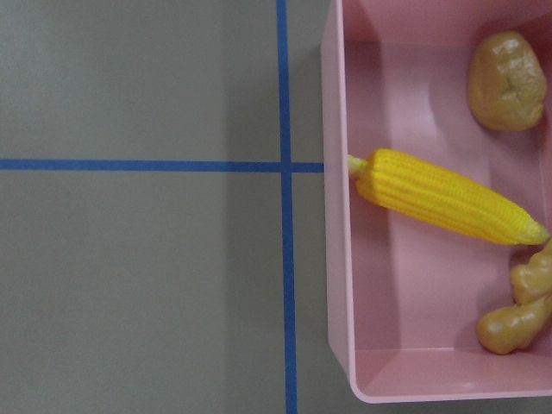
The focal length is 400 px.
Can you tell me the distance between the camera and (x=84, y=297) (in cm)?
34.2

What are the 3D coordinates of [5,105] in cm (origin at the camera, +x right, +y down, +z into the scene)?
(-24.0, -9.2, 35.4)

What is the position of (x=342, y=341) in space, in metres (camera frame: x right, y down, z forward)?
(0.046, 0.093, 0.280)

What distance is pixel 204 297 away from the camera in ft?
1.153

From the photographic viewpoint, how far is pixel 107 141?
1.181 feet

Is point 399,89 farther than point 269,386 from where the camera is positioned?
Yes

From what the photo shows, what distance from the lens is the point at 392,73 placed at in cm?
39.4

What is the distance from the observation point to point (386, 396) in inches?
10.18

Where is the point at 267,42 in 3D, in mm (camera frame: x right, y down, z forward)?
(-8, -161, 388)

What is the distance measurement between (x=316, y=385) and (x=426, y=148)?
0.243 meters

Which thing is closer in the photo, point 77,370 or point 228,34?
point 77,370

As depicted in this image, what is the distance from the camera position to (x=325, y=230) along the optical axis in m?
0.370

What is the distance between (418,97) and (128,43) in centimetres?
28.1

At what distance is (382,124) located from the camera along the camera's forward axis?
15.20 inches

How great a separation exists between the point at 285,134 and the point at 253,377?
220 millimetres

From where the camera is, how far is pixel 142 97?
1.208ft

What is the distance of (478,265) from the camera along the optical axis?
0.380 m

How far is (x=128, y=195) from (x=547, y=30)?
0.414 meters

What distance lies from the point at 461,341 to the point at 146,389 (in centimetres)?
28.3

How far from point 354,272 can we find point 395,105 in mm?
166
